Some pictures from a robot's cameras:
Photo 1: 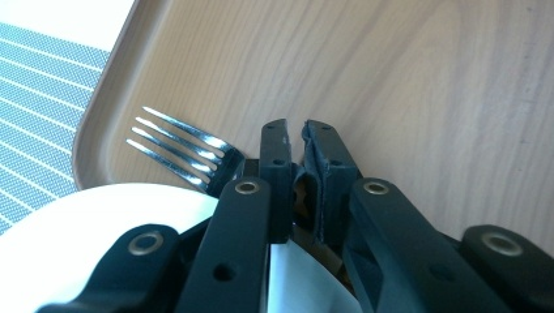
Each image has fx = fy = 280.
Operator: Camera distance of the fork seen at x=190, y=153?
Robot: Approximately 131 millimetres.
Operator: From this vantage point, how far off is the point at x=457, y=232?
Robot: Approximately 95 millimetres.
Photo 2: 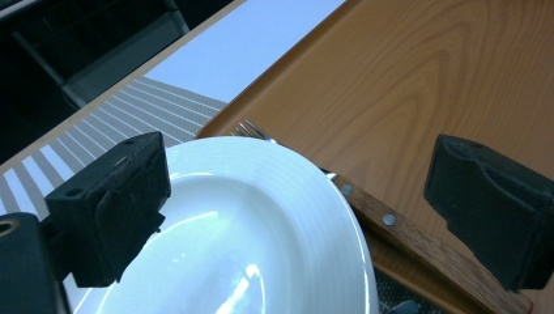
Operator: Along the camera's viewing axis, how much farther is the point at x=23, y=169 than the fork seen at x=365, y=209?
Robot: Approximately 185 millimetres.
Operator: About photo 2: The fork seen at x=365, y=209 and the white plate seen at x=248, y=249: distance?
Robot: Approximately 71 millimetres.
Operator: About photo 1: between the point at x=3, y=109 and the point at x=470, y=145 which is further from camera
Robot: The point at x=3, y=109.
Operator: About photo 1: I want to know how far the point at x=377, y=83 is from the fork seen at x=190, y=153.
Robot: Approximately 86 millimetres.
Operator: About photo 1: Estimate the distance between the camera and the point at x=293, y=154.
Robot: Approximately 107 millimetres.
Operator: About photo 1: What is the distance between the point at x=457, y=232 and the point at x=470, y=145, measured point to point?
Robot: Approximately 31 millimetres.
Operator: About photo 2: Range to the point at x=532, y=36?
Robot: Approximately 223 millimetres.
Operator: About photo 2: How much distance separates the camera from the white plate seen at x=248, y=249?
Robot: Approximately 168 millimetres.
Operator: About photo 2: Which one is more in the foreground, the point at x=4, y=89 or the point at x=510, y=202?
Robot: The point at x=510, y=202.
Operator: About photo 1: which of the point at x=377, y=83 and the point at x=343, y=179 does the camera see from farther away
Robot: The point at x=377, y=83.
